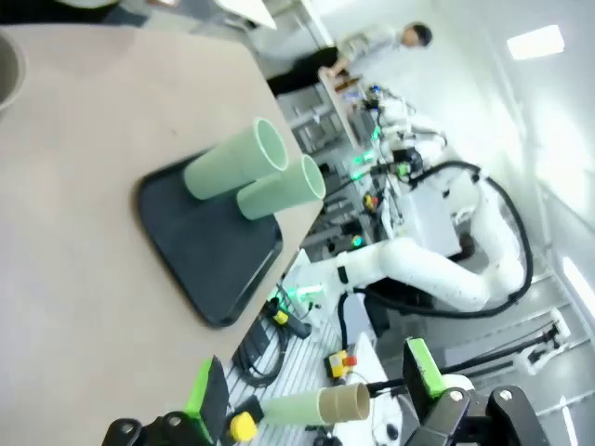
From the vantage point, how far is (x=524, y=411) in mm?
70

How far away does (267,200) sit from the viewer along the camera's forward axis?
0.626m

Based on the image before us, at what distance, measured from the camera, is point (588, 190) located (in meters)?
2.346

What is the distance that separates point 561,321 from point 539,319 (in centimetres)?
323.6

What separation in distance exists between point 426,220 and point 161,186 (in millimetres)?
2243

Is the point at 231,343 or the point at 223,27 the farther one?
the point at 223,27

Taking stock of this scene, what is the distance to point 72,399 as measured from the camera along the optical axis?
25.9 centimetres

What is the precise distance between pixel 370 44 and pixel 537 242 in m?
3.619

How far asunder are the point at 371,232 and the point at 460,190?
2451 millimetres

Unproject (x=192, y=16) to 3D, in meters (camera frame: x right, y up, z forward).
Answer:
(-0.937, 1.922, 2.539)

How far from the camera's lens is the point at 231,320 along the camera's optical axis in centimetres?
51.3

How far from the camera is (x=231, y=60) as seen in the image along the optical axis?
0.860 meters

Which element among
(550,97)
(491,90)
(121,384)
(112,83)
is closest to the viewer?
(121,384)

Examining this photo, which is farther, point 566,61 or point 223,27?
point 223,27

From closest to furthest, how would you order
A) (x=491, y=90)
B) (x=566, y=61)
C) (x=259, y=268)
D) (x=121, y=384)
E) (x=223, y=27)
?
1. (x=121, y=384)
2. (x=259, y=268)
3. (x=566, y=61)
4. (x=223, y=27)
5. (x=491, y=90)

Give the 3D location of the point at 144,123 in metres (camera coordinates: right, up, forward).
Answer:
(-0.245, 0.171, 0.491)

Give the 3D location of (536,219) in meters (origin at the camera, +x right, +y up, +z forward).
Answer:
(3.204, 0.125, 3.729)

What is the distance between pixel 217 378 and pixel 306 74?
258.2cm

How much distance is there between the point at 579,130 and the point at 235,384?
329.7cm

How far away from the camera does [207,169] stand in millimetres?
513

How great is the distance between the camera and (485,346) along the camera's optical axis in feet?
9.951

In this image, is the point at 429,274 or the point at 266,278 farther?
the point at 429,274

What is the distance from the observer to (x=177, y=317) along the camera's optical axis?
436 millimetres
